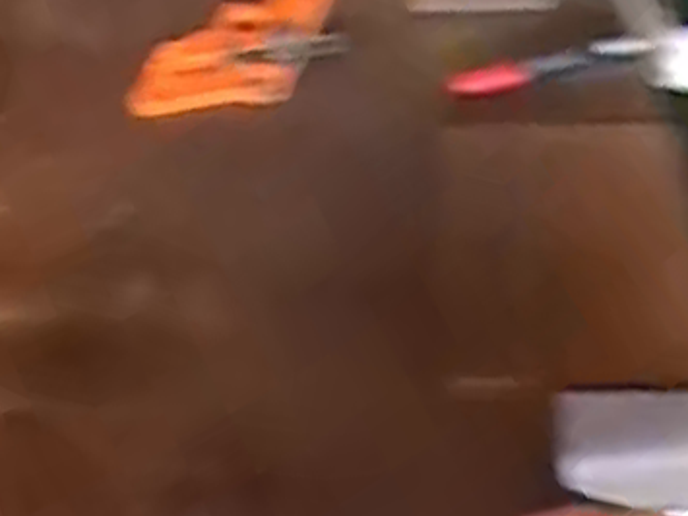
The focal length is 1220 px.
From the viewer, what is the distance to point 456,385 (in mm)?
674

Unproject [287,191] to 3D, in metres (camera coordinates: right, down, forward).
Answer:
(-0.037, -0.044, 0.802)

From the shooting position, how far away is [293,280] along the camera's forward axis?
2.503 ft

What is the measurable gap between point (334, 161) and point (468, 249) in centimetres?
12.4

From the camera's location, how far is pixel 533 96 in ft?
2.697

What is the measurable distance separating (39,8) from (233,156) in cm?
25.6

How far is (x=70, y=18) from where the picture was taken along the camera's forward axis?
98.4 cm

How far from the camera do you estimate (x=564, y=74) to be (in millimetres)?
828

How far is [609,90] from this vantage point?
81.3cm

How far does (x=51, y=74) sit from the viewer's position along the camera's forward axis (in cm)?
96.6

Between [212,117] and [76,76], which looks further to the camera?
[76,76]

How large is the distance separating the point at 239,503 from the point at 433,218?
0.226m

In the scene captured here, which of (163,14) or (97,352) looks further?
(163,14)

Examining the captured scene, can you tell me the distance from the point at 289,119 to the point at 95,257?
0.174 metres

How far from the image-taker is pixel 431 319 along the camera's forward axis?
704mm

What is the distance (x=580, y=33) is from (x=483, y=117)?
3.48 inches

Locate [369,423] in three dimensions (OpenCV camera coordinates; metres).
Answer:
(0.013, 0.089, 0.664)

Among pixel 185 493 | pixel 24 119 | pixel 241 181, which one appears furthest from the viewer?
pixel 24 119

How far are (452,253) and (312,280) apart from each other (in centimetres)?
8.9

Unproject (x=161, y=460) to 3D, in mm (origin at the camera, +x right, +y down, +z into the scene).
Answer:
(-99, 110, 660)

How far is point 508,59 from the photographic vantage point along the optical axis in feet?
2.747

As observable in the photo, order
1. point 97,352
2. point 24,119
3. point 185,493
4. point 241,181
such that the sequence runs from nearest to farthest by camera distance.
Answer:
point 185,493 → point 97,352 → point 241,181 → point 24,119
